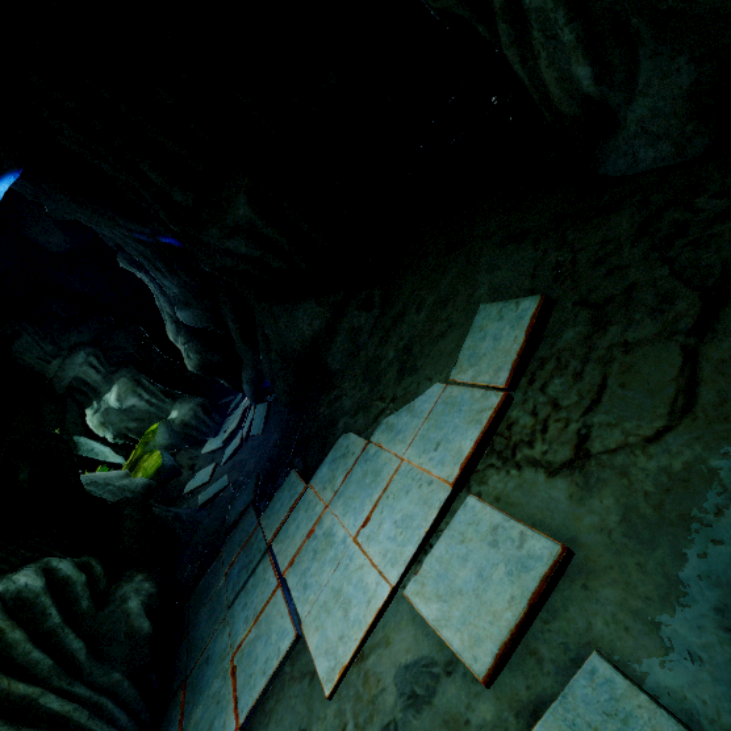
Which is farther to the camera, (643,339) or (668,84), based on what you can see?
(668,84)

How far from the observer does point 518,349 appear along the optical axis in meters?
3.17

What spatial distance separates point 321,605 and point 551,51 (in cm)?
475

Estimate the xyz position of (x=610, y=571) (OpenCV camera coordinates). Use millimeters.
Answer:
(1218, 1026, 2017)

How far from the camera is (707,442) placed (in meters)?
2.05

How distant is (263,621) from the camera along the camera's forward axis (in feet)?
12.9

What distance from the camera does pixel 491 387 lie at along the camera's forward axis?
3333 mm

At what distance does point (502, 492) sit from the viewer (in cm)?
271

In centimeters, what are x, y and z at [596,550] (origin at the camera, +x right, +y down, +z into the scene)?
(120, 96, 212)

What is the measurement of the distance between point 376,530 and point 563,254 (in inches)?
108

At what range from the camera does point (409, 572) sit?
2843mm

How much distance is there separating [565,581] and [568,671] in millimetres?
399

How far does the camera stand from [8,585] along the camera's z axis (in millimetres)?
3732

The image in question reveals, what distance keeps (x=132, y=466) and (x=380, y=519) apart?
11.2m

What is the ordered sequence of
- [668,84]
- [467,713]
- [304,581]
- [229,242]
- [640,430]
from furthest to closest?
[229,242], [304,581], [668,84], [640,430], [467,713]

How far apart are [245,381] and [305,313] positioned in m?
4.47

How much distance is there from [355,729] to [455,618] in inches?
35.7

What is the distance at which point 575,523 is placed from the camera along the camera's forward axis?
89.1 inches

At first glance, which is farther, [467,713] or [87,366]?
[87,366]

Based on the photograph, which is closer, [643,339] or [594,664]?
[594,664]

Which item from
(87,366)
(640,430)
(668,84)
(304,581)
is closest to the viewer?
(640,430)

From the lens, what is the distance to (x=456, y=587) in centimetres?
241

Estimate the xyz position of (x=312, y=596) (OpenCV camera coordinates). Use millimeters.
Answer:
(-454, 1989, 3545)
